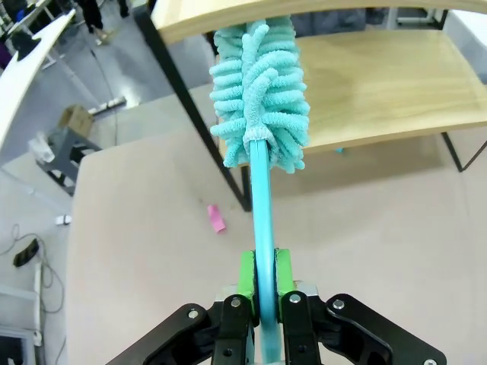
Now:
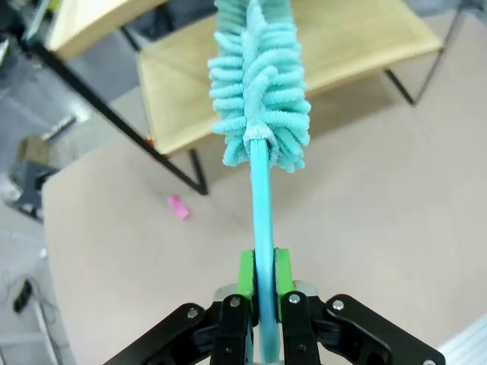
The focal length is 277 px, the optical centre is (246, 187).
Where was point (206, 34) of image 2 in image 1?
hidden
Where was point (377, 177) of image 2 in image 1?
[413, 235]
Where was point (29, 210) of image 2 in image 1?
[57, 175]
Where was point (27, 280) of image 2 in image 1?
[35, 240]
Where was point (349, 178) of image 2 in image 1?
[387, 230]
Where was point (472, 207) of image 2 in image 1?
out of view
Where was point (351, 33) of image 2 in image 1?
[423, 91]
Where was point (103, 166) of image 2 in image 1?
[149, 156]
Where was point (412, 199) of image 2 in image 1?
[440, 263]
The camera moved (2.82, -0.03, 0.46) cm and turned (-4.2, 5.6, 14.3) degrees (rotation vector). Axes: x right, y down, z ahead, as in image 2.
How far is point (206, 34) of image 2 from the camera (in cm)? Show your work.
In image 1: hidden, so can't triangulate
Estimated depth ≈ 34.5 cm
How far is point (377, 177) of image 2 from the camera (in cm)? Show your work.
In image 1: (413, 235)
Lens distortion: too large to triangulate
Estimated depth ≈ 40.0 cm
